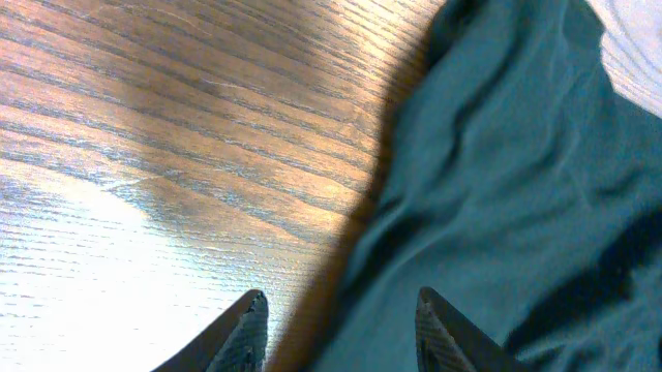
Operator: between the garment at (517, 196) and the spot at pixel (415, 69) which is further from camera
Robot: The garment at (517, 196)
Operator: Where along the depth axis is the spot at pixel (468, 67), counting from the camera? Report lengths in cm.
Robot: 21.9 centimeters
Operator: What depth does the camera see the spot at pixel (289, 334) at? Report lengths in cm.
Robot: 18.9 centimeters
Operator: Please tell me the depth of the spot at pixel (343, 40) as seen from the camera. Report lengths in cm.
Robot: 18.5 centimeters
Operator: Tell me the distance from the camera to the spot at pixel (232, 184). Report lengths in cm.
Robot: 16.8 centimeters
